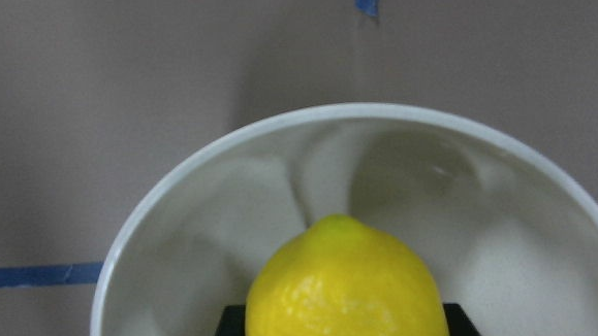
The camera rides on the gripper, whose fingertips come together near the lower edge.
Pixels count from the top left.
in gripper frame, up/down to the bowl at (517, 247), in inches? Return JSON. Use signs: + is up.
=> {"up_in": 0.8}
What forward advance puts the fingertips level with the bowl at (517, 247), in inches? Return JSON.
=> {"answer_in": 0.9}
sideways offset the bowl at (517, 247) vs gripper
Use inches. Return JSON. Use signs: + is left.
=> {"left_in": -2.7}
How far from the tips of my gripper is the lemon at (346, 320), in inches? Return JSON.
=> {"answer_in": 1.8}
